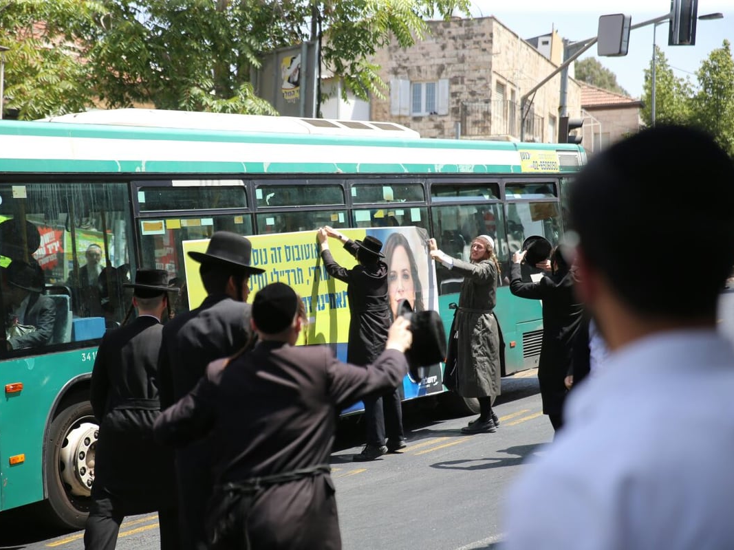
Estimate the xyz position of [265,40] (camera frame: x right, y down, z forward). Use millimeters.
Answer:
(-1744, -4052, 16550)

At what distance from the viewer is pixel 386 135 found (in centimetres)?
1030

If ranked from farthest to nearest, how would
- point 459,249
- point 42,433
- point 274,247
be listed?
1. point 459,249
2. point 274,247
3. point 42,433

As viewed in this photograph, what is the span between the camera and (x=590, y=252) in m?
1.33

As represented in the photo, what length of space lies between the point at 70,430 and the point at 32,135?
2209mm

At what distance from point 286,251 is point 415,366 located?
5334 mm

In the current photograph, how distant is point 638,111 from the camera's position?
55933 mm

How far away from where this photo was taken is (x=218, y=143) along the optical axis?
847 cm

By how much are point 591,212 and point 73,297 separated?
6.47m

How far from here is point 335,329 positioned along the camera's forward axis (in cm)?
915

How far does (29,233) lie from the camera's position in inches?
275

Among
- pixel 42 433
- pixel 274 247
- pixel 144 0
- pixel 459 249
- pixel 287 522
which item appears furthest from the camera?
pixel 144 0

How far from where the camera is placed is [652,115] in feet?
140

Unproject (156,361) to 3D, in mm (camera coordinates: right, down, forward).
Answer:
(-1111, 456, 5058)

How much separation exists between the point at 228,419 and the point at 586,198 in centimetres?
235

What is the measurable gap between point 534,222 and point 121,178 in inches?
241

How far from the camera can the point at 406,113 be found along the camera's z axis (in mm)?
32855

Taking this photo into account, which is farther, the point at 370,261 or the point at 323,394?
the point at 370,261

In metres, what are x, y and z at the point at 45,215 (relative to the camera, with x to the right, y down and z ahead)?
(-2.38, -0.44, 7.11)

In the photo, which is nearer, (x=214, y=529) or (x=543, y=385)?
(x=214, y=529)

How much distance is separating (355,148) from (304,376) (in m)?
6.57

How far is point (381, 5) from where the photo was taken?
16.1m
